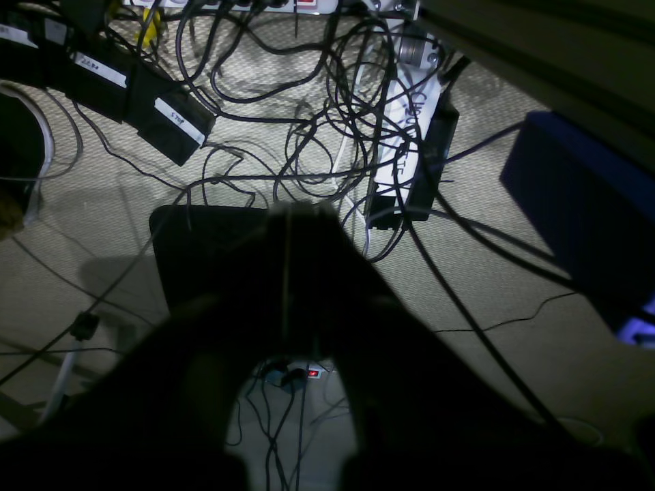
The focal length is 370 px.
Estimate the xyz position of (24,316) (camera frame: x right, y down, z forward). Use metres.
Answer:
(-0.865, 0.201, 0.989)

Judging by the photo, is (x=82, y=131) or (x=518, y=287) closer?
(x=82, y=131)

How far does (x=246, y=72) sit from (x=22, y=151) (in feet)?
1.498

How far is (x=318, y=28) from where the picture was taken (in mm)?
576

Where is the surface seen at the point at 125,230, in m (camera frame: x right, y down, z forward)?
(-0.461, -0.035, 0.815)

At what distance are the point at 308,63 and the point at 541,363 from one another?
1.062 metres

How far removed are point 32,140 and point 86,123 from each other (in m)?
0.103

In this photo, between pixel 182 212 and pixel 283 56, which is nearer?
pixel 283 56

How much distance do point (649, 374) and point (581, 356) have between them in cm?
23.7

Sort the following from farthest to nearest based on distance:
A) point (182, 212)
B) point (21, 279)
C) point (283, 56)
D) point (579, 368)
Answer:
point (579, 368) → point (21, 279) → point (182, 212) → point (283, 56)

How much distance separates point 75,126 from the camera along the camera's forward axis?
2.224ft

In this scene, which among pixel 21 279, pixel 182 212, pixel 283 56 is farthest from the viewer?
pixel 21 279

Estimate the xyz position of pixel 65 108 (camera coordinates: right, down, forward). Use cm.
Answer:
(-48.9, -25.6, 65.9)

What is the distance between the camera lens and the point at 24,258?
0.862m

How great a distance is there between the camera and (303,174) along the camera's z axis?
0.724 m

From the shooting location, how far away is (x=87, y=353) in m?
1.073

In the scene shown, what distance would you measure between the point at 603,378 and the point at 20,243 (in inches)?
65.11

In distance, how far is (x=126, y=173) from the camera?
0.736 metres

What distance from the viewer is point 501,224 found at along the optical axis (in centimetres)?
82.8

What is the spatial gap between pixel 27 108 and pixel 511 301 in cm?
113.9

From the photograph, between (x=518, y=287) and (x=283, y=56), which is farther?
(x=518, y=287)

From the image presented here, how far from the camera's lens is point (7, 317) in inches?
39.26

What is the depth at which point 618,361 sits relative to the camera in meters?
1.119
